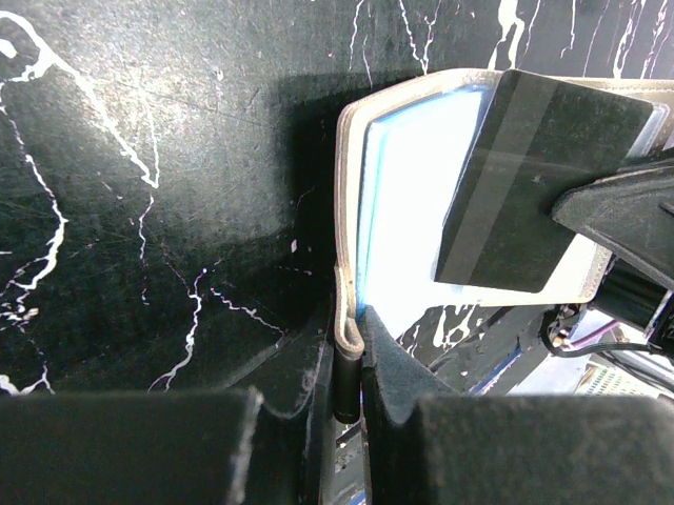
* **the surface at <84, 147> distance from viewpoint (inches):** 3.3
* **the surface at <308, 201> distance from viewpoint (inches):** 5.1
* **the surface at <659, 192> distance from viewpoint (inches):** 6.1
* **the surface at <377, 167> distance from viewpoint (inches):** 4.7
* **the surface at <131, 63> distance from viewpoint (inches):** 3.3
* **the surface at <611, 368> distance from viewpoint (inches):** 28.8
